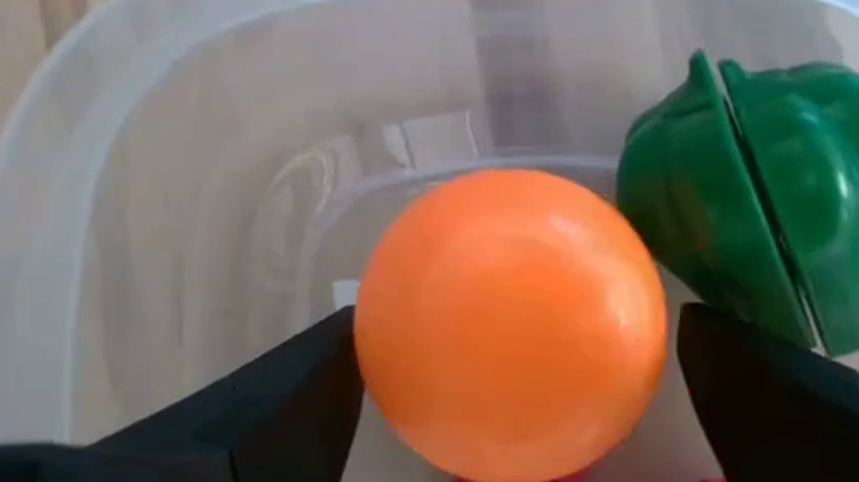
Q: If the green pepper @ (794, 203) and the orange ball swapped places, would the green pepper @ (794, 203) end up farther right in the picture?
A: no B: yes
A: A
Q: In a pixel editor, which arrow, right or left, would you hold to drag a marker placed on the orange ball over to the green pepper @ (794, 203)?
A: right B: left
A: A
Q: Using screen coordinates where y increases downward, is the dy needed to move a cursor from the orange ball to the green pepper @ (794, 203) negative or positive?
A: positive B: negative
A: B
